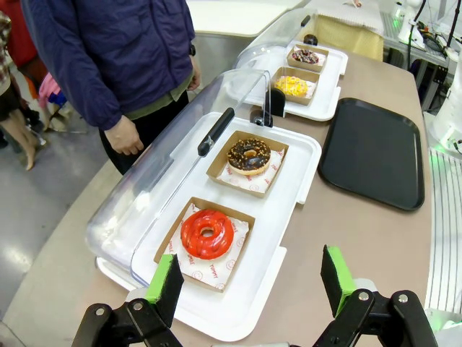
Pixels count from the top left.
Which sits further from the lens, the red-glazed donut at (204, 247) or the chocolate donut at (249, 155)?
Between the chocolate donut at (249, 155) and the red-glazed donut at (204, 247), the one lying at greater depth is the chocolate donut.

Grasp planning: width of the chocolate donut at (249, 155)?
The span of the chocolate donut at (249, 155) from edge to edge is 9.0 centimeters.

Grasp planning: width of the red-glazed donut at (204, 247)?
Width-wise, the red-glazed donut at (204, 247) comes in at 8.9 centimeters.

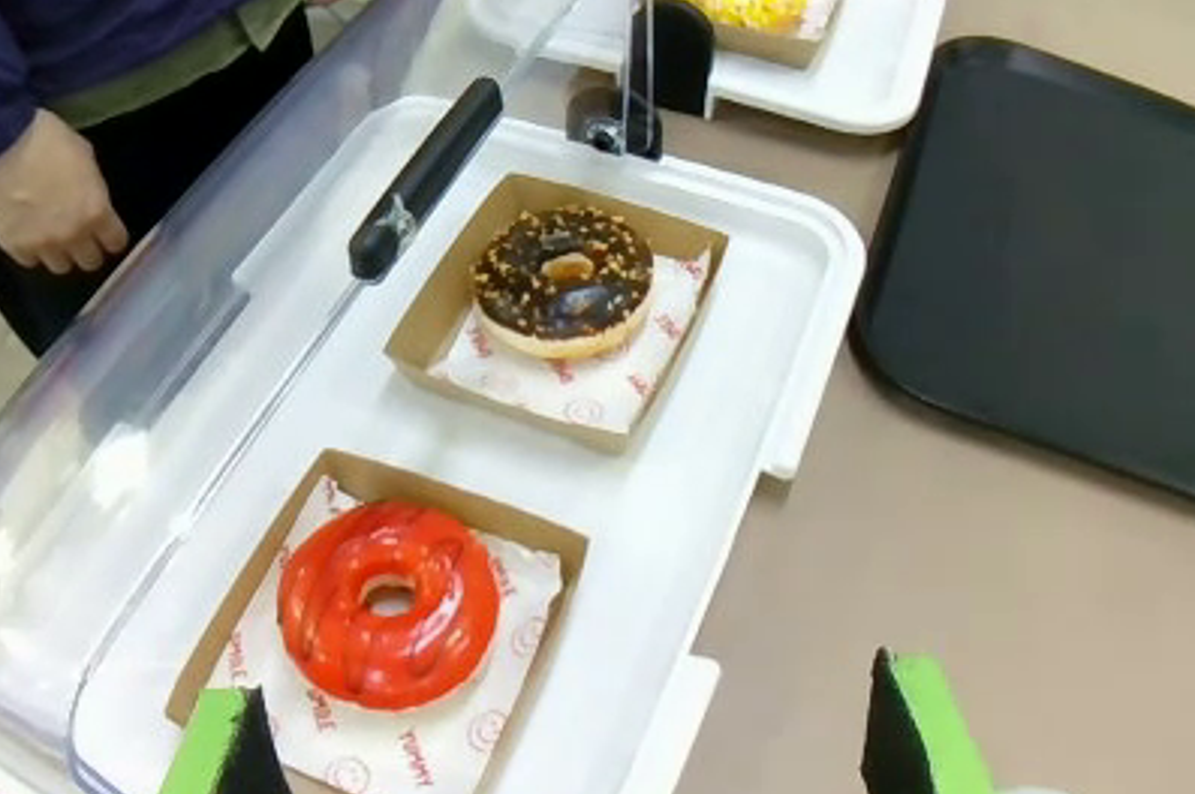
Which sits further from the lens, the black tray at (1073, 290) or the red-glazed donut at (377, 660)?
Between the red-glazed donut at (377, 660) and the black tray at (1073, 290), the one lying at greater depth is the black tray.

